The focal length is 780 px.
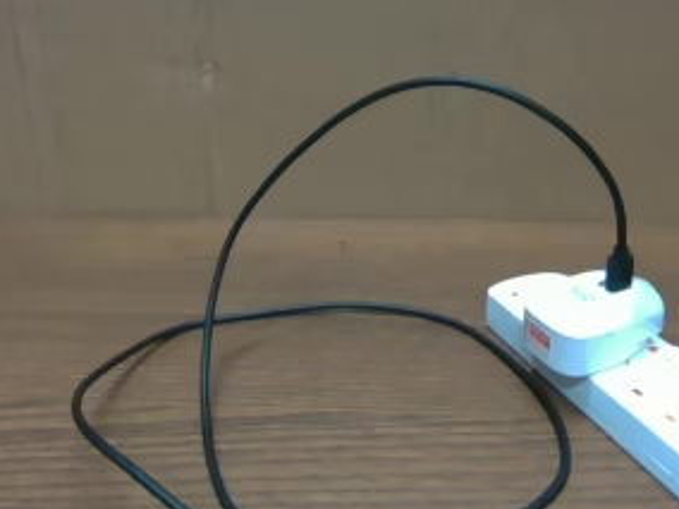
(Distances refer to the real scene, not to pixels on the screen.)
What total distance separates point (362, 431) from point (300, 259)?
0.202m

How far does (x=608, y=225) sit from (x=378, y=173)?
187 millimetres

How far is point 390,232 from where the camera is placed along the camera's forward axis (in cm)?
61.0

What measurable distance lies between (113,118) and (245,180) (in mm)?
116

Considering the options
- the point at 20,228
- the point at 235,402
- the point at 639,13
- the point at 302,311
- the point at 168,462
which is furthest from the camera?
the point at 20,228

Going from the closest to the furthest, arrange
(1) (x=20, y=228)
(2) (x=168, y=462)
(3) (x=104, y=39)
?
(2) (x=168, y=462)
(3) (x=104, y=39)
(1) (x=20, y=228)

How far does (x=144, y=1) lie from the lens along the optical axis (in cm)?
58.8

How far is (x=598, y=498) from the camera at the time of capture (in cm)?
34.6

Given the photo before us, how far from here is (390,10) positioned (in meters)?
0.569

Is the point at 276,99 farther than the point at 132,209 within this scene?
No

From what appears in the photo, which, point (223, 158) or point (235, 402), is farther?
point (223, 158)

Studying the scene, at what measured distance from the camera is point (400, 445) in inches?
15.09

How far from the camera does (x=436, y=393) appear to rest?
421 millimetres

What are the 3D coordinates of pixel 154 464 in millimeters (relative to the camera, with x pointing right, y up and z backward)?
(-89, -102, -379)

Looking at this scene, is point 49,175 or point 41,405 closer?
point 41,405

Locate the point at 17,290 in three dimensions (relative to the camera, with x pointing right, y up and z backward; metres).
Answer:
(-0.222, -0.025, -0.545)

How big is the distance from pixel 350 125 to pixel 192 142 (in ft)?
0.425

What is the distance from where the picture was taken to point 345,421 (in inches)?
15.85

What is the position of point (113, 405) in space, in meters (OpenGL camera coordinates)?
(-0.121, -0.081, -0.424)

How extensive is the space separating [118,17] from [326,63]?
16.2 centimetres

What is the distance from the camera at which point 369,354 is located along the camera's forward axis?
1.499ft

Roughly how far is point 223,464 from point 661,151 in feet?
1.354

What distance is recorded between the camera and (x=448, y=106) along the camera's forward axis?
1.949 ft
